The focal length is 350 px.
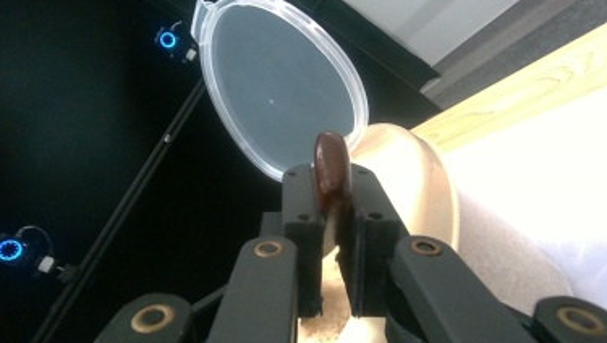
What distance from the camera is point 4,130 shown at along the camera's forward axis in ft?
3.34

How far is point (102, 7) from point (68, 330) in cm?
109.0

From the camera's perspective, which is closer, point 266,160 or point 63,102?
point 266,160

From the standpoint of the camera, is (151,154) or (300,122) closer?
(300,122)

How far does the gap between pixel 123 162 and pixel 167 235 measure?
0.930 ft

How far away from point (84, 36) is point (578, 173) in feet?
4.67

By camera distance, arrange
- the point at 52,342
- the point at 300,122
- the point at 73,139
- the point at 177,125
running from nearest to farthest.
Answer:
the point at 300,122
the point at 52,342
the point at 73,139
the point at 177,125

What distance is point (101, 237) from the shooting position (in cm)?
106.6

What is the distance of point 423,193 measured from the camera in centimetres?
15.8

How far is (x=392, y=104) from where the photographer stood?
156.8 centimetres

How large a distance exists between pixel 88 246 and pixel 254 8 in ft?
3.64

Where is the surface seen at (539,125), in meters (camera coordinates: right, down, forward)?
(0.205, -0.040, 0.309)

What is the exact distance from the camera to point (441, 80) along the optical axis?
1.91 metres

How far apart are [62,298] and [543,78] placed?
3.985 feet

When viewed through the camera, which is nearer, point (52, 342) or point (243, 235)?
point (52, 342)

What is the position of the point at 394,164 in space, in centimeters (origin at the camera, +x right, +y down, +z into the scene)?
(4.7, -0.4, 18.4)

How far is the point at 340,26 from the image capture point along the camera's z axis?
5.708 ft

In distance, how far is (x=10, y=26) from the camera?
1087mm

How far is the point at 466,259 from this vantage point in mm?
163

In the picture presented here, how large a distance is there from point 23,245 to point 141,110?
1.782ft

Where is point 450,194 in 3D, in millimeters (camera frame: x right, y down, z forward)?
(67, 11, 162)

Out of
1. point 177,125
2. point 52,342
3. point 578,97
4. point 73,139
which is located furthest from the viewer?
point 177,125

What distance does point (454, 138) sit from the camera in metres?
0.44
